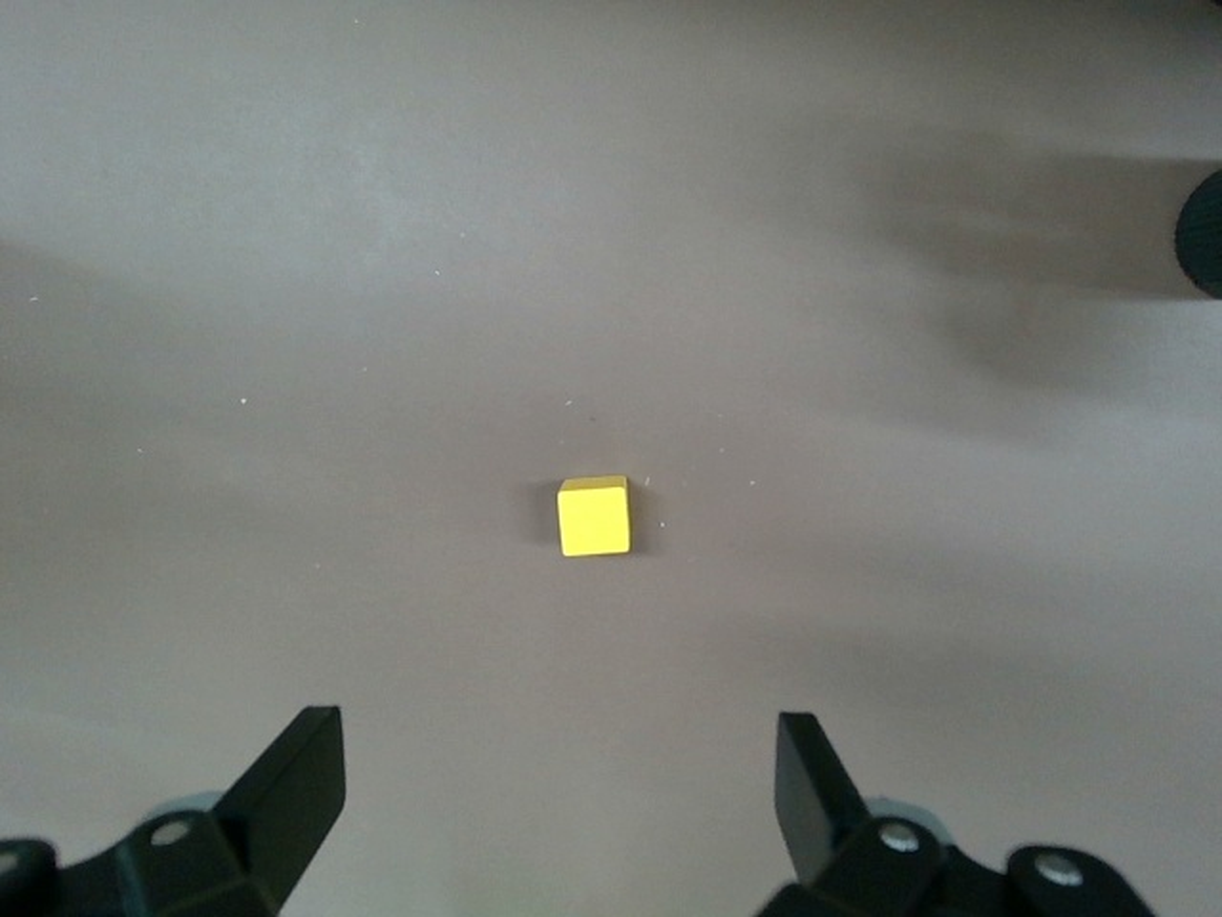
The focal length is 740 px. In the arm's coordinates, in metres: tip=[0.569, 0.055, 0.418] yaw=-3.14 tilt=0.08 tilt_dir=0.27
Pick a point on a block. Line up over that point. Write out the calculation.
Block: pixel (592, 505)
Going straight down, the gripper lands at: (640, 463)
Error right in the picture ≈ -0.033 m
Error up in the picture ≈ -0.025 m
Picture right, in the arm's axes = (cos(yaw), sin(yaw)) = (cos(-3.14), sin(-3.14)) = (-1.000, -0.002)
Picture up, in the arm's axes = (-sin(yaw), cos(yaw)) = (0.002, -1.000)
Move = error right · picture right + error up · picture up = -0.033 · (-1.000, -0.002) + (-0.025) · (0.002, -1.000) = (0.033, 0.025) m
New position = tip + move = (0.569, 0.055) + (0.033, 0.025) = (0.602, 0.080) m
Distance to move = √(0.033² + 0.025²) = 0.041 m
Already lined up (within 0.02 m)? 0.041 ≥ 0.02, so no
